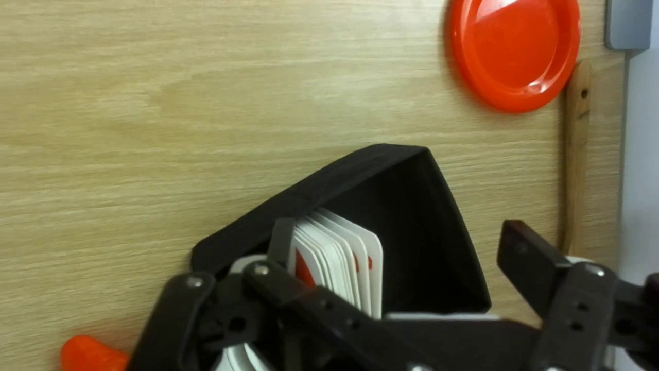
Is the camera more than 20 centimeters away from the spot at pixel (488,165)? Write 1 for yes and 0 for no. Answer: 1
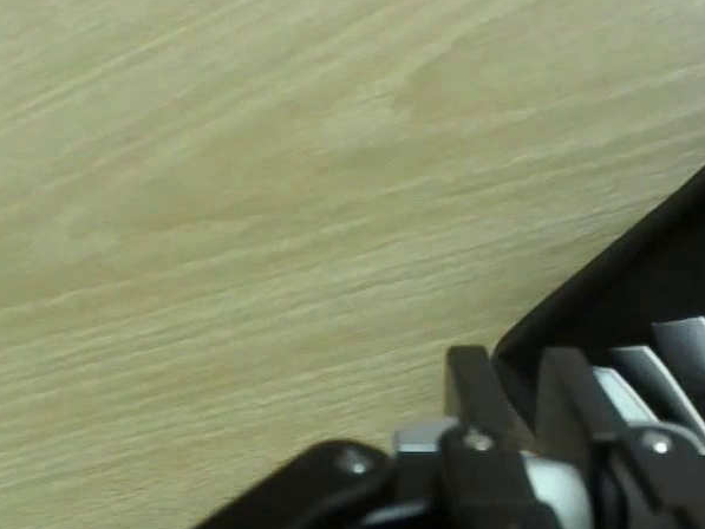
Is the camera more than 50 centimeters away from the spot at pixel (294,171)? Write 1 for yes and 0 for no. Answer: 0
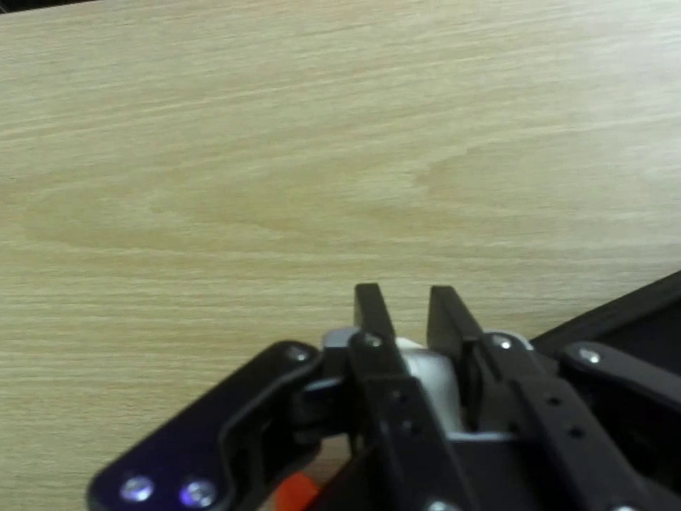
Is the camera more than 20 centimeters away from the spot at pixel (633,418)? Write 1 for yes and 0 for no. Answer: 0
